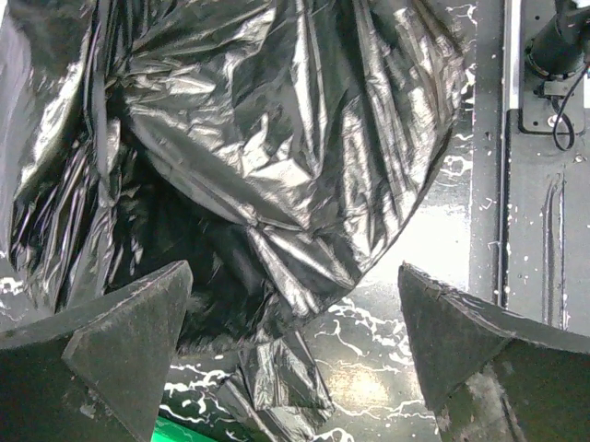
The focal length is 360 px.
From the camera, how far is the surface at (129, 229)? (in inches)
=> roughly 7.9 inches
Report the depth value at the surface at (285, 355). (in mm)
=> roughly 431 millimeters
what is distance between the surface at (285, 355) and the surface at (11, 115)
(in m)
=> roughly 0.353 meters
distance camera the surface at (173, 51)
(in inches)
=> roughly 7.6 inches
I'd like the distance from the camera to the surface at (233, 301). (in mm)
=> roughly 192 millimeters
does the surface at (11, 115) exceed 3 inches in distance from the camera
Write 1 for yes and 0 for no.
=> 1
